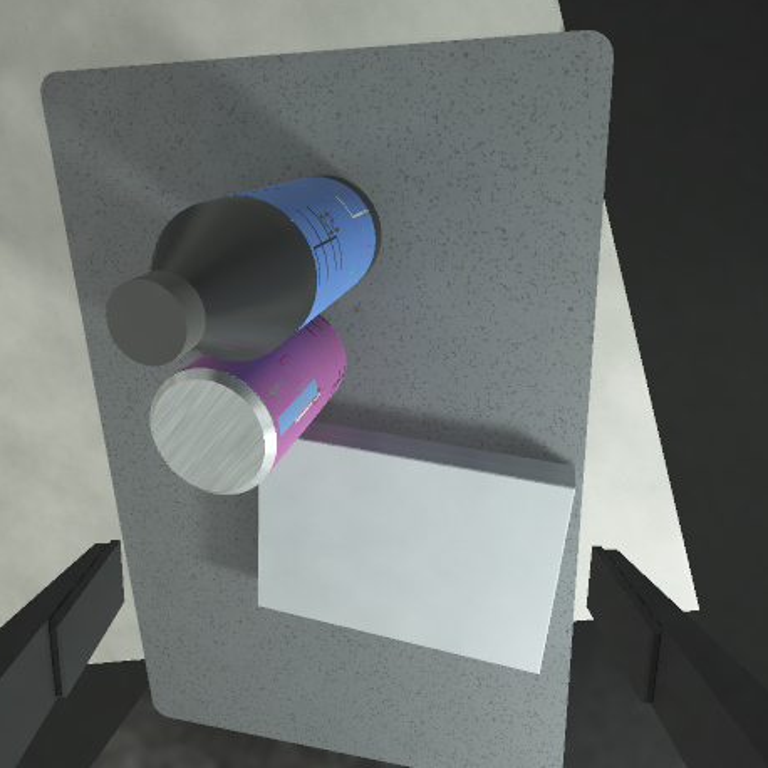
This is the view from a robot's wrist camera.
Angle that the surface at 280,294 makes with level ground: 62°
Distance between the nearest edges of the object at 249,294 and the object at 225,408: 13 millimetres
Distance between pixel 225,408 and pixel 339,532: 156 millimetres
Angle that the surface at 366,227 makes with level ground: 90°
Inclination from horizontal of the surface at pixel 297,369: 90°
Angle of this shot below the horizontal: 65°
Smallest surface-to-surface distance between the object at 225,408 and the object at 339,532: 10 millimetres
